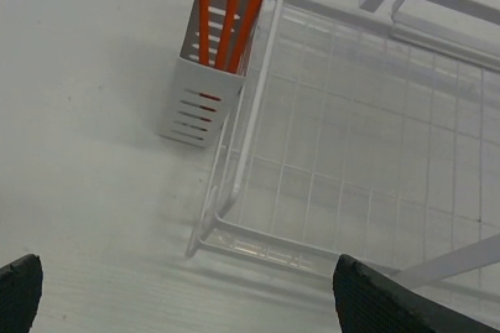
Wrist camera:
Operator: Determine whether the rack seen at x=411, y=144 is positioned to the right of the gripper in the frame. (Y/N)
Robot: Y
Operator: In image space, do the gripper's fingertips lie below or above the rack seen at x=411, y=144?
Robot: below
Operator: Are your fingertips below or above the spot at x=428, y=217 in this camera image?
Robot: below
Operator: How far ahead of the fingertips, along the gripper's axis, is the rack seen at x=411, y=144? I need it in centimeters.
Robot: 28.6
